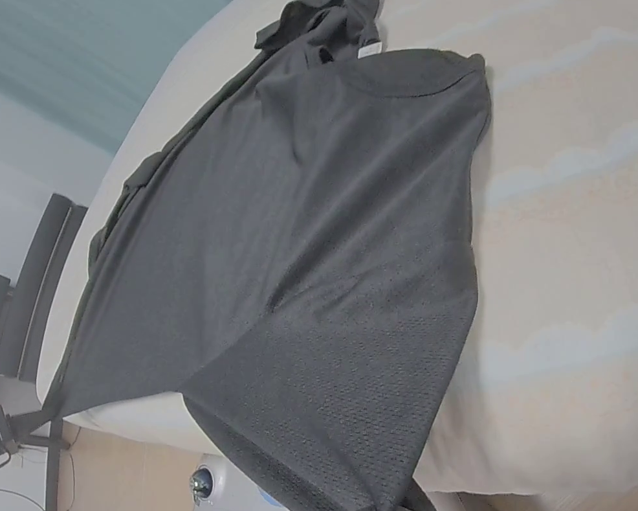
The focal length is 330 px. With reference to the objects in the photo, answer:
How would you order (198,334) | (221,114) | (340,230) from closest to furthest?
(340,230) → (198,334) → (221,114)

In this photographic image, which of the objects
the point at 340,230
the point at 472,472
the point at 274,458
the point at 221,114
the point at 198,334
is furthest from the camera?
the point at 221,114

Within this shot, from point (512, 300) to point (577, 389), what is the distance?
4.1 cm

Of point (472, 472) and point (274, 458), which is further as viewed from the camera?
point (274, 458)

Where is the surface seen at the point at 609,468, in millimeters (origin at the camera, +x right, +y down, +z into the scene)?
(102, 70, 74)

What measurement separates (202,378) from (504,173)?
0.661 ft

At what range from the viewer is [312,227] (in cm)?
19.1

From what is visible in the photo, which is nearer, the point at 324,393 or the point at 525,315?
the point at 525,315

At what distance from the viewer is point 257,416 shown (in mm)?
149

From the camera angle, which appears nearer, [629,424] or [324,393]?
[629,424]

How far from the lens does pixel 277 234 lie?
0.709ft

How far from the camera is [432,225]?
0.15 m

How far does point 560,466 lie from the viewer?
8.4 centimetres

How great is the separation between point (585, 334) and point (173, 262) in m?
0.32

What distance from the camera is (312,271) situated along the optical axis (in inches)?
7.06

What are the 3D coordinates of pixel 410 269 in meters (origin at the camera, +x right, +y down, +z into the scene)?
(0.039, 0.005, 0.142)

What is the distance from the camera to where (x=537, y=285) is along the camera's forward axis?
110 millimetres

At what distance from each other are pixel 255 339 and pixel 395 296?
8.5cm

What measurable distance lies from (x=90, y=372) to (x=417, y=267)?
430 millimetres

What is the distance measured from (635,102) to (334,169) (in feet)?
0.53

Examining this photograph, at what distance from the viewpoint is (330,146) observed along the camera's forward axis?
21.2 centimetres

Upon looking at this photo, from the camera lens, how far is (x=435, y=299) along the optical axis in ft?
0.42

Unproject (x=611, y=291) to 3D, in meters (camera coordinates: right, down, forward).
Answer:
(0.101, 0.007, 0.091)
